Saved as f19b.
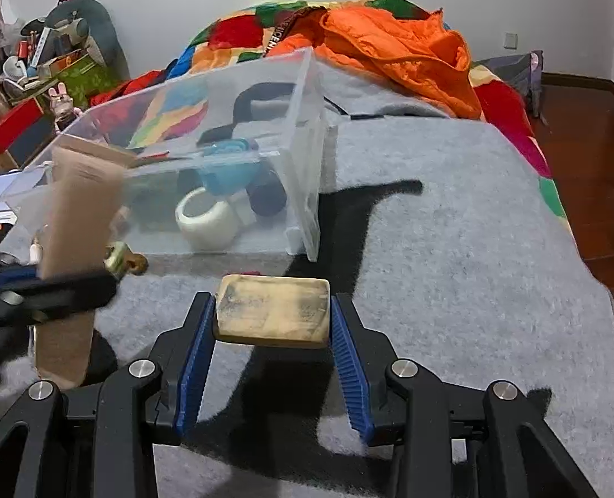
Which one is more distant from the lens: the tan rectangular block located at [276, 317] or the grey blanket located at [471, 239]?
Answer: Farther: the grey blanket
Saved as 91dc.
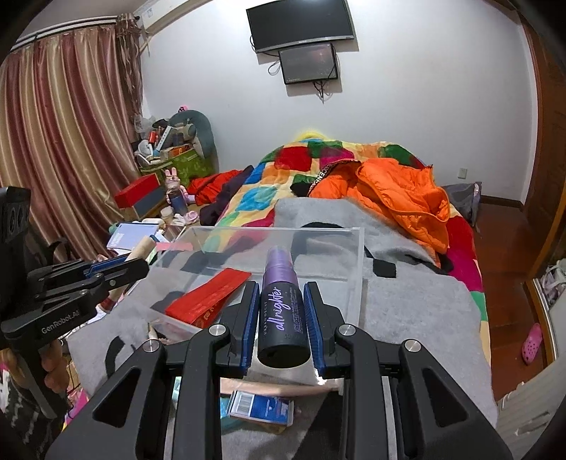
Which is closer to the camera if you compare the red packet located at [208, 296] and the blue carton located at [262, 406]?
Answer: The blue carton, it seems.
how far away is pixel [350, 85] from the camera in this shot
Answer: Roughly 1260 millimetres.
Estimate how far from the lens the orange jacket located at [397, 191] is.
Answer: The depth is 431 millimetres.
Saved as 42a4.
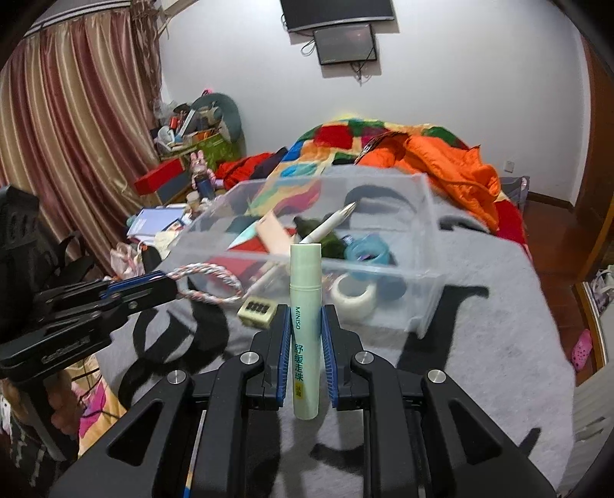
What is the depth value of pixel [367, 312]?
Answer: Depth: 181 millimetres.
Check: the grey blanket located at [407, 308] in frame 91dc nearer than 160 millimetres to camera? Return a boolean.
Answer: False
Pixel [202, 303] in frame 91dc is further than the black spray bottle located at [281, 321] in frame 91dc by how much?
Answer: Depth difference is 165 millimetres.
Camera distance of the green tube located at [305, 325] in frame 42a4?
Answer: Looks like 113 millimetres.
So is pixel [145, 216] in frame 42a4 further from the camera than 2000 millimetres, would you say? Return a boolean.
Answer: False
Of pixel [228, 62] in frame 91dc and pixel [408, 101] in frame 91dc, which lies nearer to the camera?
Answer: pixel [408, 101] in frame 91dc
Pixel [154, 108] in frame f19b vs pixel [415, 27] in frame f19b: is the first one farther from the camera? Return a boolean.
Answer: False
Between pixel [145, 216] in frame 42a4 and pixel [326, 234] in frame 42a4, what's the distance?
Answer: Approximately 996 millimetres.
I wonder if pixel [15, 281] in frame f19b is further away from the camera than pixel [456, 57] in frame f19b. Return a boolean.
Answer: False
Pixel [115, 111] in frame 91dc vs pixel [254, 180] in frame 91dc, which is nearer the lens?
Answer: Pixel [254, 180] in frame 91dc is the nearer one.
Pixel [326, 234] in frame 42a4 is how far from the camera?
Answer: That's 226 millimetres.
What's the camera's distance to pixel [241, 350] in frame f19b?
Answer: I'd say 167 millimetres.
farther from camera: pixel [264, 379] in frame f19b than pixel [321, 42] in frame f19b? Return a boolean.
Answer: False
